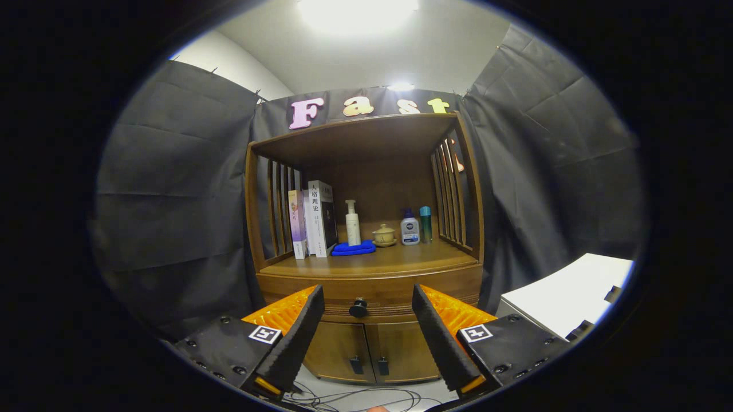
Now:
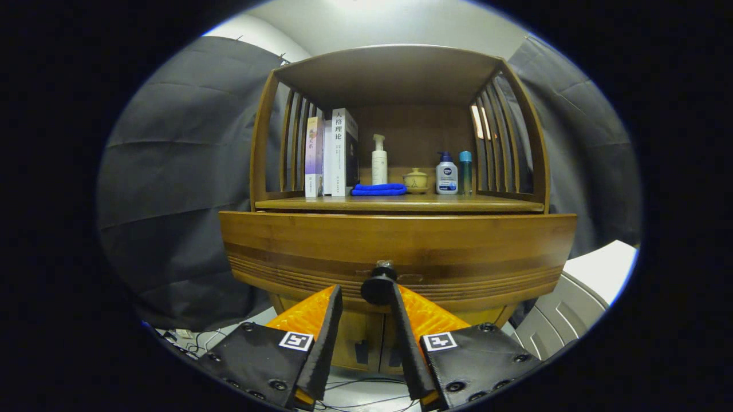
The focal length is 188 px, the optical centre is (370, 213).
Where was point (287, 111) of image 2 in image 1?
[269, 183]
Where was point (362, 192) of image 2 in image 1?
[340, 253]
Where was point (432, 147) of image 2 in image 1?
[398, 197]
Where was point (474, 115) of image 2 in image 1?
[433, 165]
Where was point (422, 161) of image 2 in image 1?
[391, 212]
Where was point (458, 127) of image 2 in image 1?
[420, 177]
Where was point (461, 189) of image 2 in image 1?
[423, 239]
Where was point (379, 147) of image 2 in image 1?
[351, 211]
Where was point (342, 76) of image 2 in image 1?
[312, 147]
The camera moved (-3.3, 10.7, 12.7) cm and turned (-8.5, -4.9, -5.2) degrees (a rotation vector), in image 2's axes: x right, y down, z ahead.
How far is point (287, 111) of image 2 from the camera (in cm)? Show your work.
In image 1: (269, 183)
Lens distortion: too large to triangulate
Estimated depth ~ 39.0 cm
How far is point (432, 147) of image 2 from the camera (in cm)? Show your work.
In image 1: (398, 197)
Lens distortion: too large to triangulate
Estimated depth ~ 57.3 cm
